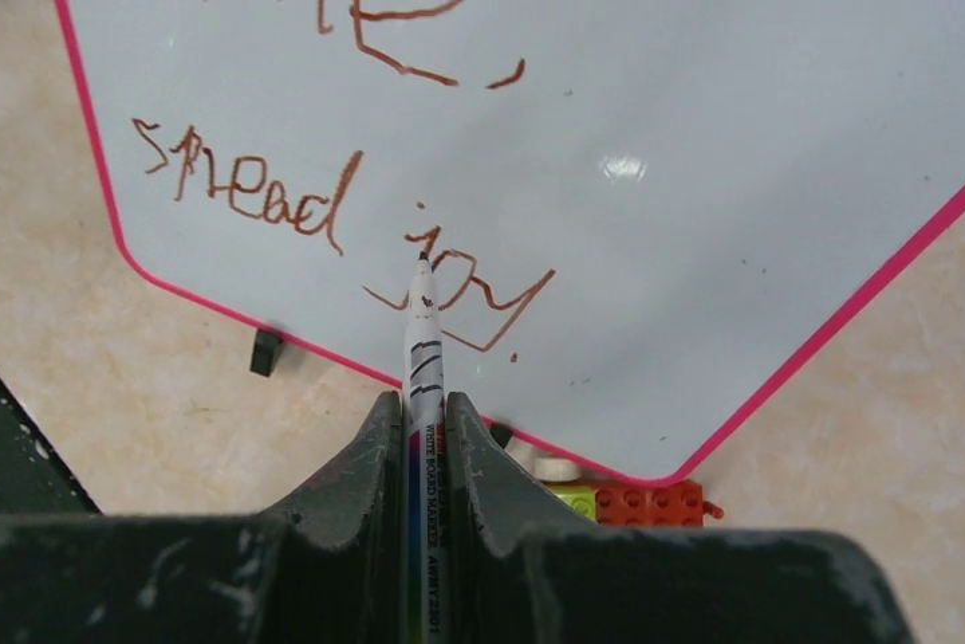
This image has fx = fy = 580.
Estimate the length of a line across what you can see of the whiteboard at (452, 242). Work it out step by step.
Real span ≈ 38.4 cm
Edge pixels: (118, 242), (929, 242)
Apparent span = 929 - 118 = 811 px
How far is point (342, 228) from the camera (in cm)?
27.8
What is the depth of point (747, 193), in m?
0.205
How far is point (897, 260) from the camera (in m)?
0.201
